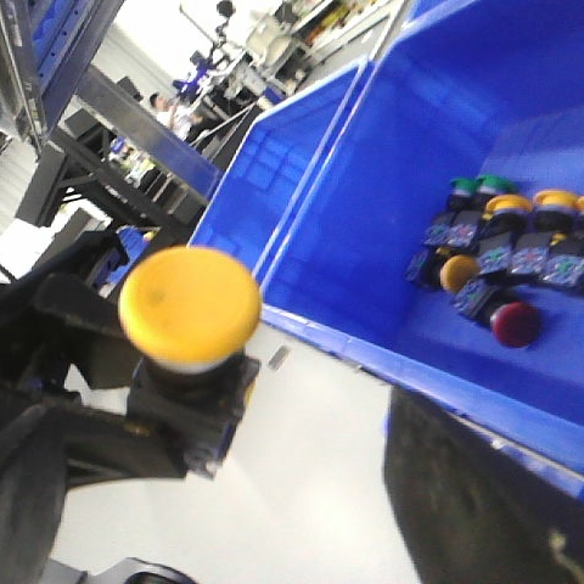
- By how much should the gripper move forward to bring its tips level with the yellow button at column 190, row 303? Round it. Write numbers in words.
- Five centimetres.
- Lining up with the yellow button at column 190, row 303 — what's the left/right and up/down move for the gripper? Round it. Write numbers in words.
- One centimetre to the left, then one centimetre up.
